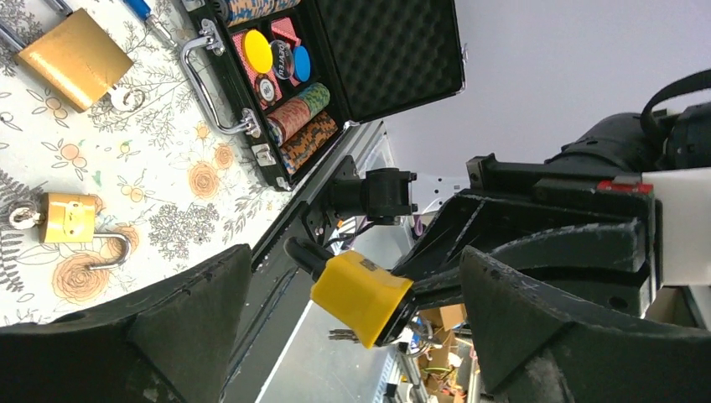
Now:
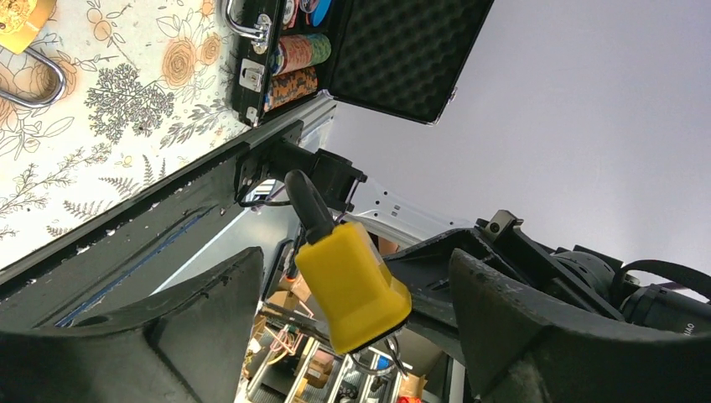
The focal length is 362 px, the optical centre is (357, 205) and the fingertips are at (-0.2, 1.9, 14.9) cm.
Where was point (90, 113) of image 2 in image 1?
[158, 249]
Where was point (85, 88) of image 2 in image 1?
[145, 235]
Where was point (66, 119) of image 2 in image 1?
[144, 261]
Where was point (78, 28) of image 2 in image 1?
[121, 203]
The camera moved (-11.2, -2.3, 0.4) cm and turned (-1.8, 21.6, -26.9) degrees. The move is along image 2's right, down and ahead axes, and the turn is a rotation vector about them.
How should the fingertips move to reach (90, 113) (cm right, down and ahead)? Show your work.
In image 1: (158, 249)
Lens distortion: small
With the camera's turn undone = (158, 249) rotated by (1.8, -21.6, 26.9) degrees = (-70, 82)
Shift in x = -70 - 90 = -160 px
Pixels from centre = -70 - 357 = -427 px
Depth = (focal length * move right - pixels from centre * move ahead) / shift = (362 * (-11.2) - (-427) * 0.4) / (-160) = (-4054.4 - (-170.8)) / (-160) = -3883.6 / (-160) = 24.3 cm
Right of the camera: about -18.2 cm
Down from the camera: about -6.2 cm
Offset = (right, down, depth) - fingertips = (-18.2, -6.2, 24.3) - (-0.2, 1.9, 14.9) = (-18.0, -8.1, 9.4) cm
Would closing now pinch that exact spot? no
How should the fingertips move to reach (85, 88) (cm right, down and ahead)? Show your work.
In image 1: (145, 235)
Lens distortion: small
With the camera's turn undone = (145, 235) rotated by (1.8, -21.6, 26.9) degrees = (-83, 55)
Shift in x = -83 - 85 = -168 px
Pixels from centre = -83 - 357 = -440 px
Depth = (focal length * move right - pixels from centre * move ahead) / shift = (362 * (-11.2) - (-440) * 0.4) / (-168) = (-4054.4 - (-176)) / (-168) = -3878.4 / (-168) = 23.1 cm
Right of the camera: about -17.7 cm
Down from the camera: about -7.5 cm
Offset = (right, down, depth) - fingertips = (-17.7, -7.5, 23.1) - (-0.2, 1.9, 14.9) = (-17.5, -9.4, 8.2) cm
Would closing now pinch that exact spot? no
